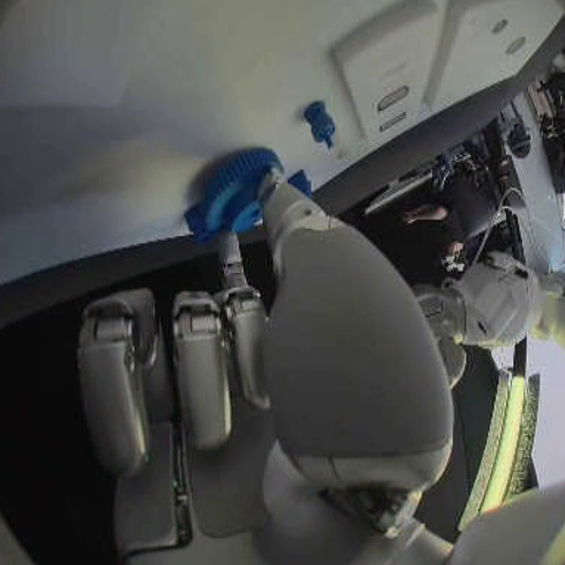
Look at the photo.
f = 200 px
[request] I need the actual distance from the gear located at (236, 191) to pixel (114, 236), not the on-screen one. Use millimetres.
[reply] About 89 millimetres, straight-line.
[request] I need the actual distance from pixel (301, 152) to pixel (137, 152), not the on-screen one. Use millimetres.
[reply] About 114 millimetres, straight-line.
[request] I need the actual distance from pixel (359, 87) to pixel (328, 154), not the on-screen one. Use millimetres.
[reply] About 84 millimetres, straight-line.
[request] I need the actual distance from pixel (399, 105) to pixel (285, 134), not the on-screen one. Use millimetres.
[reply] About 86 millimetres, straight-line.
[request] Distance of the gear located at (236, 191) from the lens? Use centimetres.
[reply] The depth is 12.0 centimetres.
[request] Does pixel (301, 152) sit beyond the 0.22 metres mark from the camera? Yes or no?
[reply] no
